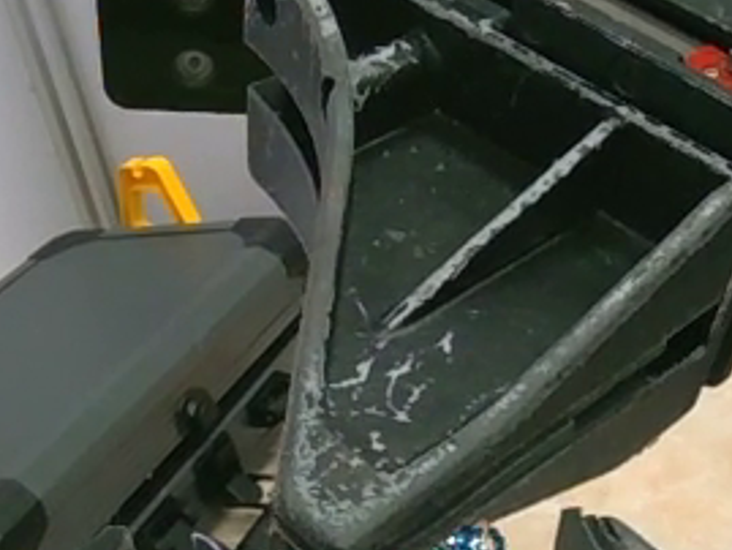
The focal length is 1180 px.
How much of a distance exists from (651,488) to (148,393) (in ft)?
0.872

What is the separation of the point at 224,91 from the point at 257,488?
0.406 m

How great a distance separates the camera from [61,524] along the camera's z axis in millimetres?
534

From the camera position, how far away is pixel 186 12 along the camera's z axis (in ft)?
0.837

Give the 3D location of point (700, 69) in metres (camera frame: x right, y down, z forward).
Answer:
(0.048, -0.029, 0.173)

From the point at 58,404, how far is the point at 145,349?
5.9cm

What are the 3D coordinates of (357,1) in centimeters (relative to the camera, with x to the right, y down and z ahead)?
(-0.2, -4.6, 20.4)

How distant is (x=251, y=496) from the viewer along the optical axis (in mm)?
634

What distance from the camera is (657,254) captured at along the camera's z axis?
0.517 ft

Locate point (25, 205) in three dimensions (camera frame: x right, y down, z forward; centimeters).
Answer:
(-26.7, -5.3, 92.8)

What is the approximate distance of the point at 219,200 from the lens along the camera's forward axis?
3.152ft

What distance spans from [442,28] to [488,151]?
0.069 ft

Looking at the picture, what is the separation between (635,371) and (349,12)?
7.9cm

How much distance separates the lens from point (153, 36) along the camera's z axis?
0.259m

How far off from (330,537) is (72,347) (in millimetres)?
537

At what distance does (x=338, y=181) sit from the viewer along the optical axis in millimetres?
177

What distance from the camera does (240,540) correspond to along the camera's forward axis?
0.600 metres

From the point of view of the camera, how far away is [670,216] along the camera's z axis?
0.567ft
